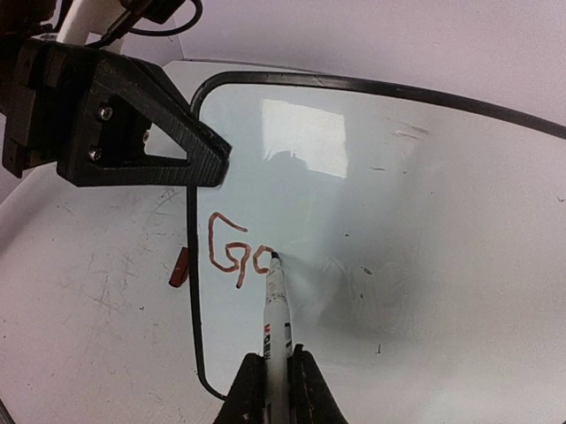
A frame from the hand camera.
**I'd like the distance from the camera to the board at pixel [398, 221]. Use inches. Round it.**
5 in or so.

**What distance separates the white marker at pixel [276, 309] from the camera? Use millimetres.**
I'd say 111 mm.

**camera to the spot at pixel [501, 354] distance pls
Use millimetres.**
Depth: 126 mm.

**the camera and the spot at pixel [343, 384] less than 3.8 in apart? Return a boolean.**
False

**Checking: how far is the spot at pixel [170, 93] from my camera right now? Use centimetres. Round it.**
I'd estimate 14 cm.

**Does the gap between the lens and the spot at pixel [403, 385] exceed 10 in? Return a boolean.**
False

